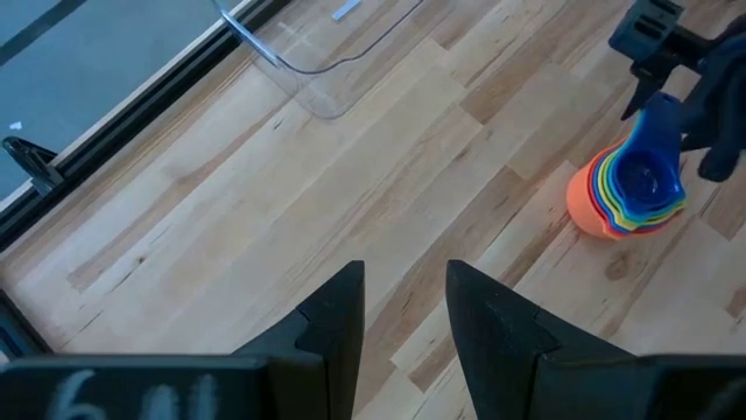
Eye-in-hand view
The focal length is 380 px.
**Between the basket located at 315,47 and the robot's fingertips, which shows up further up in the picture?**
The basket located at 315,47 is further up in the picture.

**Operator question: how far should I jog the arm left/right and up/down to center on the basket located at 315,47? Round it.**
I'd say 3 inches to the left and 3 inches up.

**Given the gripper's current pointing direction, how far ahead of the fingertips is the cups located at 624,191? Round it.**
8 inches ahead.

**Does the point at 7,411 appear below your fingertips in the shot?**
Yes.

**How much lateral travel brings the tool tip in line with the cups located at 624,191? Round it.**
Around 8 inches to the right.

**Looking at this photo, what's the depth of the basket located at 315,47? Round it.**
Estimated at 17 inches.

